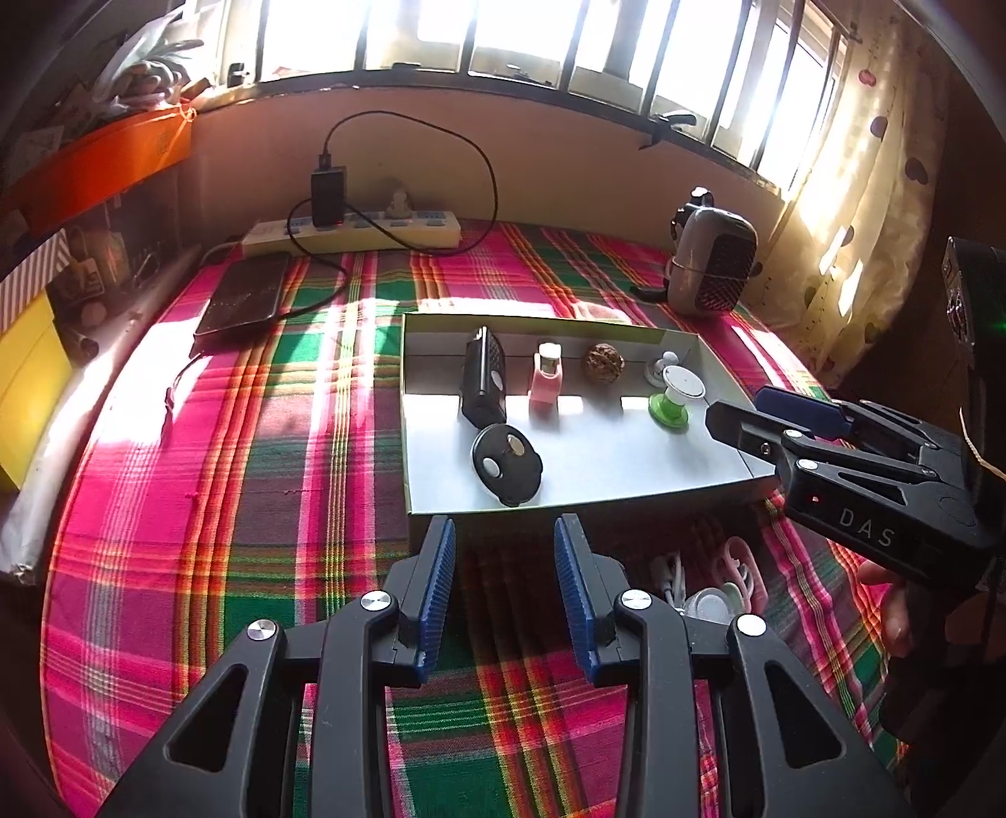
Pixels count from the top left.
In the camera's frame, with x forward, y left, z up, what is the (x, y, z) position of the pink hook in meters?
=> (0.175, -0.126, -0.072)
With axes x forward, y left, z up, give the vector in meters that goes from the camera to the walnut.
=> (0.258, -0.070, 0.045)
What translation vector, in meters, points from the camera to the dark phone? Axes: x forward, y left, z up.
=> (0.261, 0.219, 0.105)
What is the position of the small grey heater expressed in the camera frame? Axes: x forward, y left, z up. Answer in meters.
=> (0.344, -0.220, 0.173)
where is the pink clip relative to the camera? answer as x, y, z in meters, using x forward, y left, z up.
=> (0.237, -0.027, 0.030)
